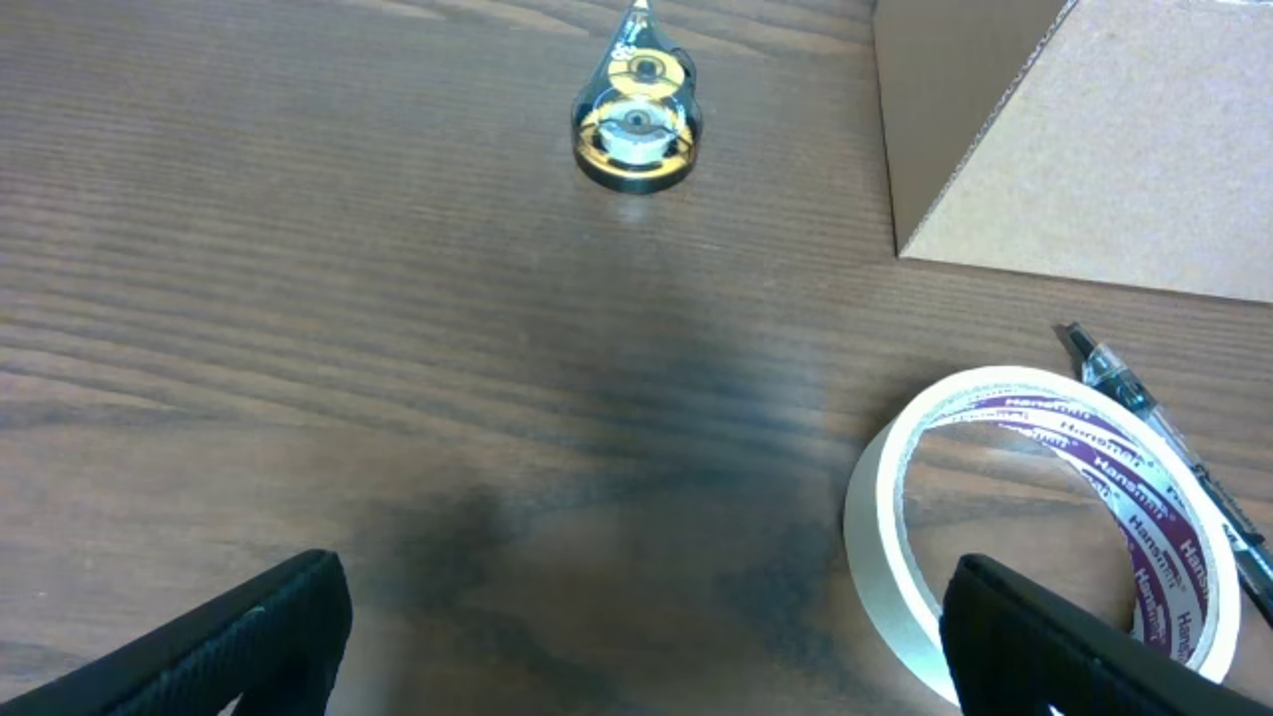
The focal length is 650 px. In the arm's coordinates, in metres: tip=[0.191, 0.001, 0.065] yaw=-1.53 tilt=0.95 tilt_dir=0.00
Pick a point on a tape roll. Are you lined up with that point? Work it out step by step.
Tape roll: at (1019, 398)
Where the gripper would land if lowered straight down: (616, 636)
Offset right in the picture ≈ 0.113 m
Offset up in the picture ≈ 0.062 m
Picture right, in the arm's axes = (cos(yaw), sin(yaw)) = (cos(-1.53), sin(-1.53)) = (0.041, -0.999)
Picture up, in the arm's axes = (-sin(yaw), cos(yaw)) = (0.999, 0.041)
Move = offset right × picture right + offset up × picture up = 0.113 × (0.041, -0.999) + 0.062 × (0.999, 0.041) = (0.067, -0.110) m
Goal = tip + move = (0.191, 0.001) + (0.067, -0.110) = (0.258, -0.109) m
Length of the move = √(0.067² + (-0.110)²) = 0.129 m
Lined up (within 0.02 m)? 0.129 ≥ 0.02, so no
